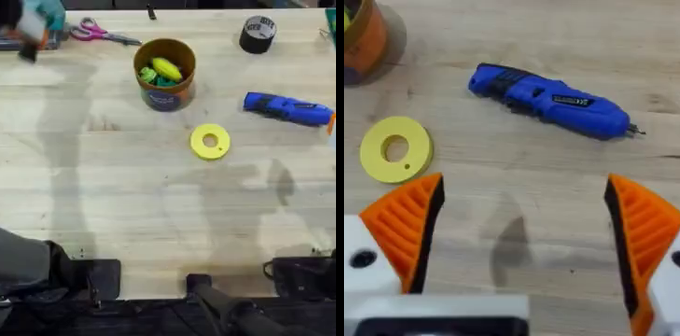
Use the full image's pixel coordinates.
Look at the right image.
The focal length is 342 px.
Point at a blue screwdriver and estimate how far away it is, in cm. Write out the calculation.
Location: (550, 98)
Opposite edges: (473, 74), (643, 132)
Apparent size = √((643 − 473)² + (132 − 74)²) = 180 px
Physical size ≈ 23.1 cm
Distance = focal length × physical size / apparent size = 342 × 23.1 / 180 = 43.9 cm
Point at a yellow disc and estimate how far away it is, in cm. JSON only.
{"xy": [395, 147], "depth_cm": 44.8}
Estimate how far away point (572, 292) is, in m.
0.394
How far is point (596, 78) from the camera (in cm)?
46.4
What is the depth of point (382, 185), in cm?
43.8
